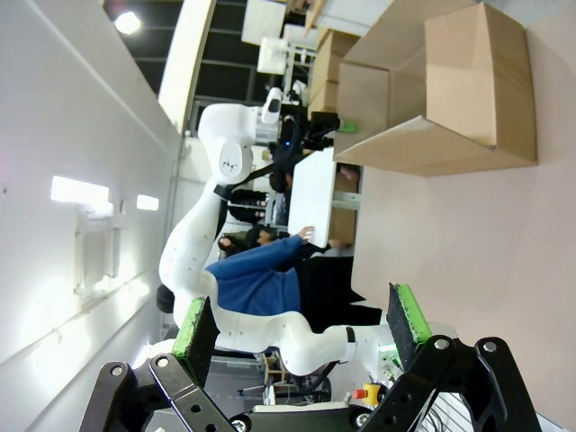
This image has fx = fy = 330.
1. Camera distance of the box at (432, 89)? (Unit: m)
0.5 meters.
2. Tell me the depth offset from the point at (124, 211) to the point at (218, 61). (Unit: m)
2.0 meters.
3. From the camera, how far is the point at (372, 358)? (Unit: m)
0.9 meters.
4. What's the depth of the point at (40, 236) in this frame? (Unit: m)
1.7 meters.
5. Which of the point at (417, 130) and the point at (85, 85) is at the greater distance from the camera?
The point at (85, 85).
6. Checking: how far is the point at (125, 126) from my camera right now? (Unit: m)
3.0 meters.
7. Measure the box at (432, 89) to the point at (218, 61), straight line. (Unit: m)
5.6 meters.
